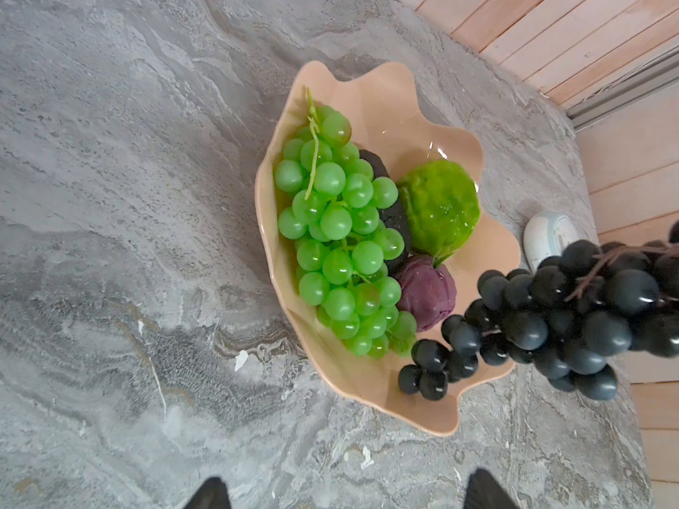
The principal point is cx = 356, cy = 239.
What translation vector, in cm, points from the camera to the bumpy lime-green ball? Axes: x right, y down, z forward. (6.5, -3.6, 29.9)
